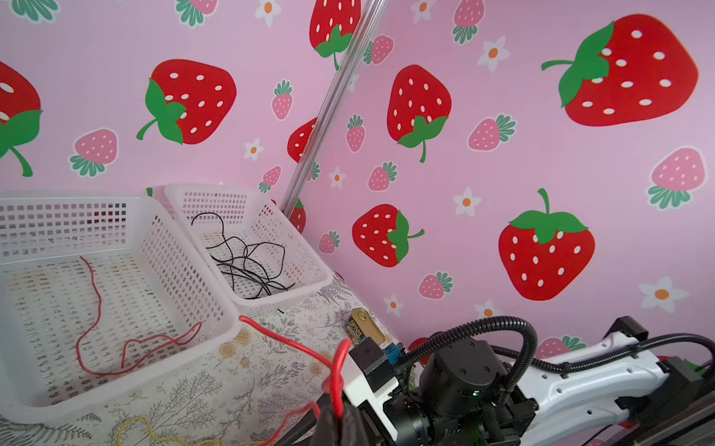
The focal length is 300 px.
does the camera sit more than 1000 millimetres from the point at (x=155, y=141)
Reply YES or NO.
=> NO
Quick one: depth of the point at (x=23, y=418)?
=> Its depth is about 245 millimetres.
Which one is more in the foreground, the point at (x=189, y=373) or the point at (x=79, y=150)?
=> The point at (x=189, y=373), it seems.
